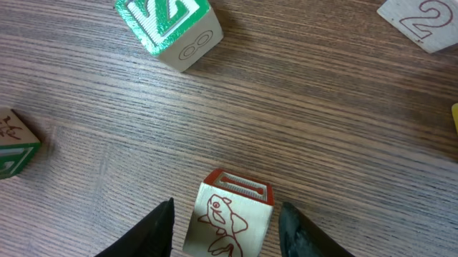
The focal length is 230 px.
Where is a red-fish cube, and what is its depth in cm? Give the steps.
Pixel: (229, 217)
Edge pixels: (194, 208), (267, 229)
Span in the image = √((267 - 194)² + (229 - 208)²) = 76 px
Real span ≈ 2.9 cm
Depth = focal length × real span / span in the image = 230 × 2.9 / 76 = 8.8 cm
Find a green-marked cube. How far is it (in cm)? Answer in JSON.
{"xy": [168, 25], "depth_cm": 9.0}
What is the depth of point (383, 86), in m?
0.106
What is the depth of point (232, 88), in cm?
11.7
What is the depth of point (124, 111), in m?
0.127
